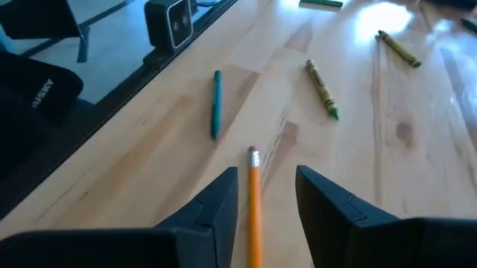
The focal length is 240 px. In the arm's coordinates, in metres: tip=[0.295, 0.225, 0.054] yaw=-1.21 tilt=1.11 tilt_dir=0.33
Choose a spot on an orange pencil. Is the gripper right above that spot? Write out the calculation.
Orange pencil: pixel (253, 205)
Going straight down, the gripper lands at: (253, 227)
Offset right in the image ≈ 0.000 m
Offset up in the image ≈ 0.015 m
Image right, in the arm's axes = (cos(yaw), sin(yaw)) = (cos(-1.21), sin(-1.21)) = (0.353, -0.936)
Image up, in the arm's axes = (-sin(yaw), cos(yaw)) = (0.936, 0.353)
Move = offset right × image right + offset up × image up = 0.000 × (0.353, -0.936) + 0.015 × (0.936, 0.353) = (0.014, 0.005) m
Goal = tip + move = (0.295, 0.225) + (0.014, 0.005) = (0.309, 0.230) m
Length of the move = √(0.014² + 0.005²) = 0.015 m
Lined up (within 0.02 m)? 0.015 < 0.02, so yes
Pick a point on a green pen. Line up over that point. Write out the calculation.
Green pen: pixel (217, 112)
Going straight down, the gripper lands at: (253, 227)
Offset right in the image ≈ -0.030 m
Offset up in the image ≈ 0.098 m
Image right, in the arm's axes = (cos(yaw), sin(yaw)) = (cos(-1.21), sin(-1.21)) = (0.353, -0.936)
Image up, in the arm's axes = (-sin(yaw), cos(yaw)) = (0.936, 0.353)
Move = offset right × image right + offset up × image up = -0.030 × (0.353, -0.936) + 0.098 × (0.936, 0.353) = (0.081, 0.063) m
Goal = tip + move = (0.295, 0.225) + (0.081, 0.063) = (0.376, 0.288) m
Length of the move = √(0.081² + 0.063²) = 0.103 m
Lined up before the move (within 0.02 m)? 0.103 ≥ 0.02, so no
